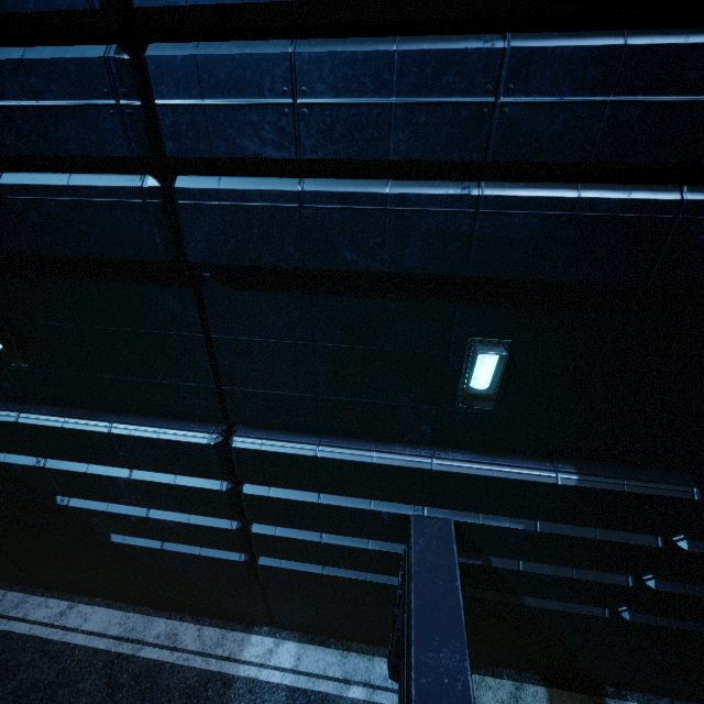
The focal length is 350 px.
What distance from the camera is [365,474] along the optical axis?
184 inches

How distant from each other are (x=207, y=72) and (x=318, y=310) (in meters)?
2.17

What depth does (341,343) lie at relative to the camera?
13.0ft

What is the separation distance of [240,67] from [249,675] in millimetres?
9954

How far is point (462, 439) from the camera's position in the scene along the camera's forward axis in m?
4.42

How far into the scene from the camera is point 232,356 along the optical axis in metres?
4.28

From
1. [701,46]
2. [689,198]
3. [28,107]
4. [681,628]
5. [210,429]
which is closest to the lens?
[701,46]

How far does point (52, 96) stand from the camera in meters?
2.94

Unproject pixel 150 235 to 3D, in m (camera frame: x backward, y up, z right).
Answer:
(-3.43, 1.13, -1.97)

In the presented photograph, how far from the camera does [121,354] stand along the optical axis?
4.52m

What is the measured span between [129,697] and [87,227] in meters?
8.88

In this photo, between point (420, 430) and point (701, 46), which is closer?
point (701, 46)

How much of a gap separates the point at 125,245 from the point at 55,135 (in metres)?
1.00

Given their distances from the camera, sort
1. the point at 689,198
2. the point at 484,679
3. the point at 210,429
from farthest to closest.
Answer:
the point at 484,679, the point at 210,429, the point at 689,198

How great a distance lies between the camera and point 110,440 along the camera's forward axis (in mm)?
5066

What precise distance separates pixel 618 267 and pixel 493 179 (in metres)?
1.30

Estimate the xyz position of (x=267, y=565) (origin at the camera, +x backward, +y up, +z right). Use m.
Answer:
(-6.17, -3.75, -1.47)

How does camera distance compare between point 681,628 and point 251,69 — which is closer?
point 251,69

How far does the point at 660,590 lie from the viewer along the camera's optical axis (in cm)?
500

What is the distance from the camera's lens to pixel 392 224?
3066 millimetres

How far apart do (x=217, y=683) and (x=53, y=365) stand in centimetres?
702

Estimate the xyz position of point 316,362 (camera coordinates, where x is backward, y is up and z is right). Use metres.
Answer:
(-4.15, -0.12, -0.42)

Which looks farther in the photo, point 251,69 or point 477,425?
point 477,425
